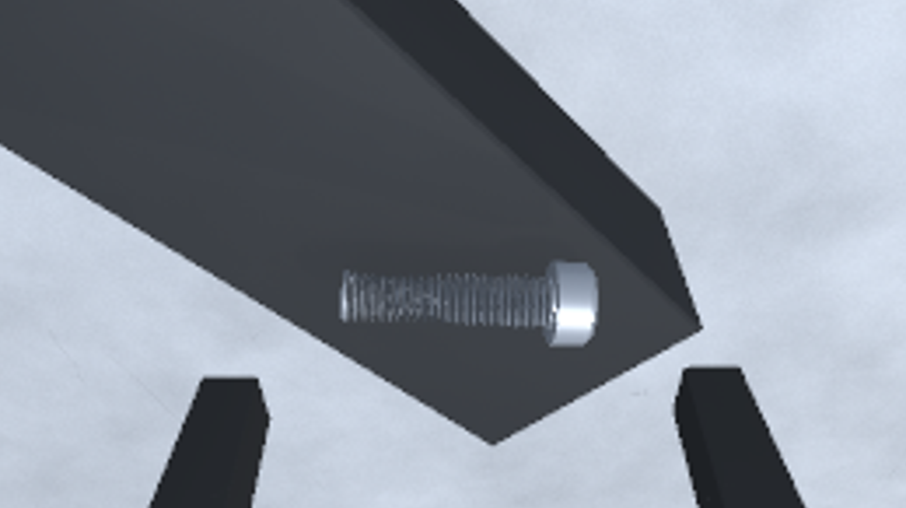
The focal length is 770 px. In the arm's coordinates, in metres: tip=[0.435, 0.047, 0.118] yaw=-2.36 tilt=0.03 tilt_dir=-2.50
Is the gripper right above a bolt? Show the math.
Bolt: pixel (484, 299)
Going straight down, the gripper lands at: (462, 246)
Offset right in the image ≈ 0.004 m
Offset up in the image ≈ -0.004 m
Image right, in the arm's axes = (cos(yaw), sin(yaw)) = (cos(-2.36), sin(-2.36)) = (-0.710, -0.704)
Image up, in the arm's axes = (-sin(yaw), cos(yaw)) = (0.704, -0.710)
Move = offset right · image right + offset up · image up = 0.004 · (-0.710, -0.704) + (-0.004) · (0.704, -0.710) = (-0.006, 0.000) m
Target = tip + move = (0.435, 0.047) + (-0.006, 0.000) = (0.429, 0.047) m
Length of the move = √((-0.006)² + 0.000²) = 0.006 m
Lined up (within 0.02 m)? 0.006 < 0.02, so yes
